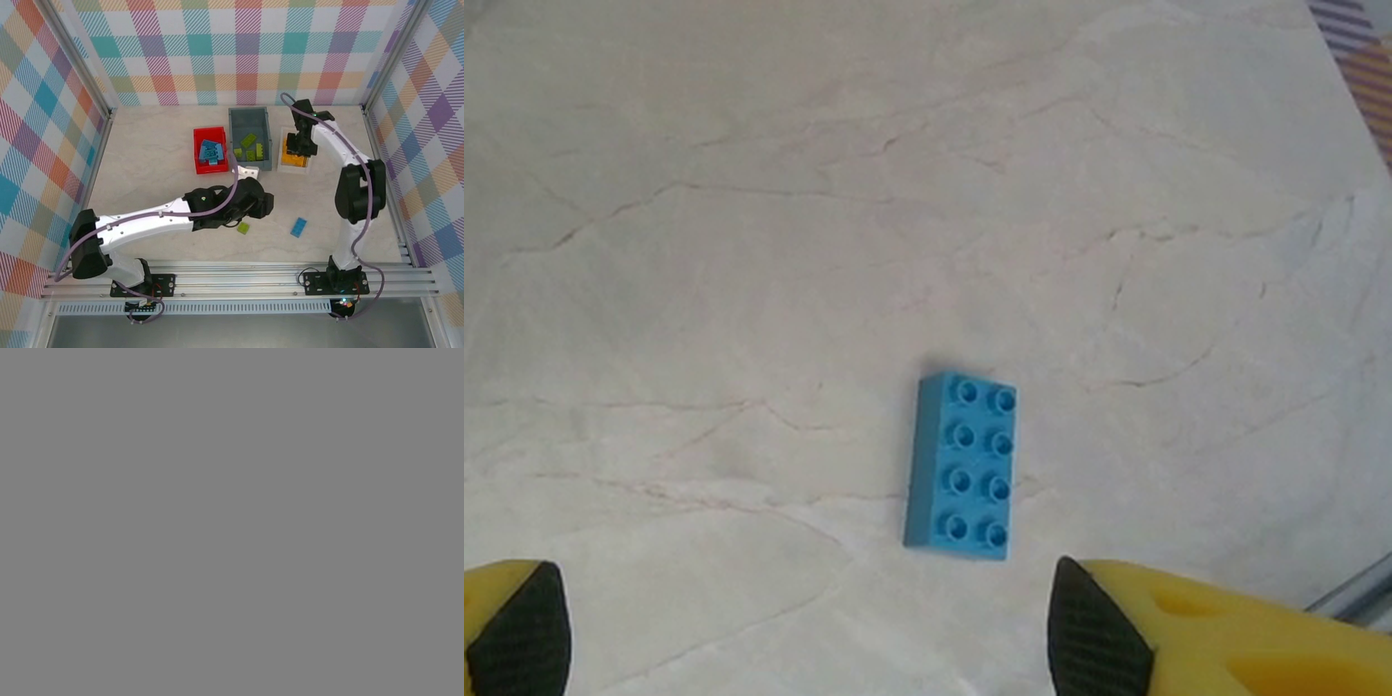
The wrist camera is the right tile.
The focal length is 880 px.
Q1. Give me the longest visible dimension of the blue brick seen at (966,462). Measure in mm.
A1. ~62mm.

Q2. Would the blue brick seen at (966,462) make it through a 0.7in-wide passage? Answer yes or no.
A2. No.

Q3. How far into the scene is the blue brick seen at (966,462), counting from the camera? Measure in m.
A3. ~0.313m.

